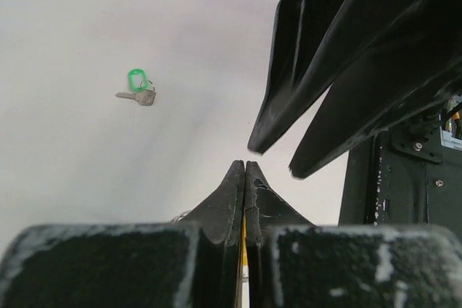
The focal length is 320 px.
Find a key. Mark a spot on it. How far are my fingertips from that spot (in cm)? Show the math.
Where the fingertips would meet: pixel (244, 169), depth ~ 14.9 cm
Key: pixel (145, 98), depth ~ 42.7 cm
Ahead = object depth - fingertip depth = 42.7 - 14.9 = 27.8 cm
Right of the fingertips ~ -13.7 cm
Down from the fingertips ~ -6.3 cm
Total distance = sqrt(ahead**2 + right**2 + down**2) = sqrt(27.8**2 + (-13.7)**2 + (-6.3)**2) = 31.6 cm
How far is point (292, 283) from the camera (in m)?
0.031
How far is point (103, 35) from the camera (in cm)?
49.9
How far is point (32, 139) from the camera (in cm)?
37.7
